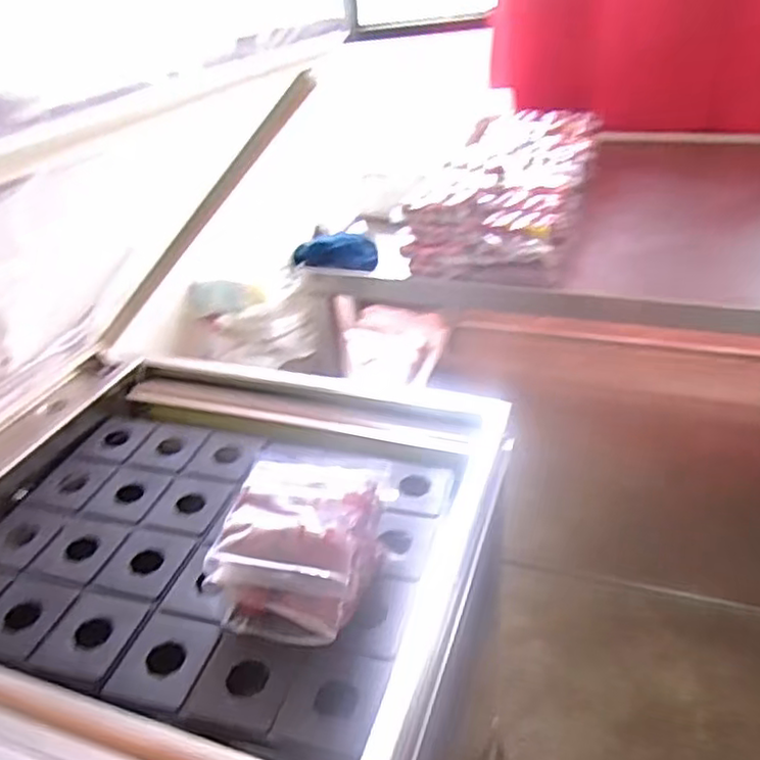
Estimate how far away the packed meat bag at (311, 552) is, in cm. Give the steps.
Endpoints: (204, 557), (383, 557)
Actual span ≈ 17.6 cm
Apparent span = 383 - 204 = 179 px
Focal length ≈ 680 px
Depth = focal length × actual span / apparent span = 680 × 17.6 / 179 = 66.9 cm
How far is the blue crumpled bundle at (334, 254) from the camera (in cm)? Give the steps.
Endpoints: (294, 250), (378, 257)
Actual span ≈ 16.3 cm
Apparent span = √((378 - 294)² + (257 - 250)²) = 84 px
Depth = focal length × actual span / apparent span = 680 × 16.3 / 84 = 132.0 cm
